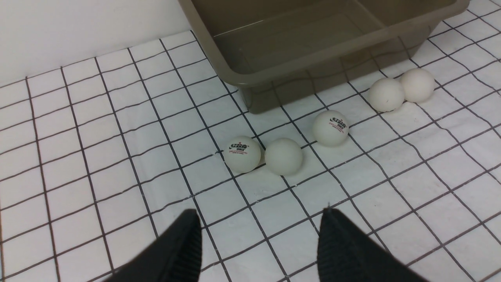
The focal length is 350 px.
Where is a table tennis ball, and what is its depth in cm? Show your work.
Pixel: (282, 153)
Endpoints: (265, 156), (303, 156)
Size in the image = 303 − 265 = 38 px
True size ≈ 3.9 cm
Distance from the camera = focal length × true size ÷ size in the image = 350 × 3.9 ÷ 38 = 35.9 cm
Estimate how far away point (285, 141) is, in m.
0.364
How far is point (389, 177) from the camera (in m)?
0.372
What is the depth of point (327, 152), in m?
0.394
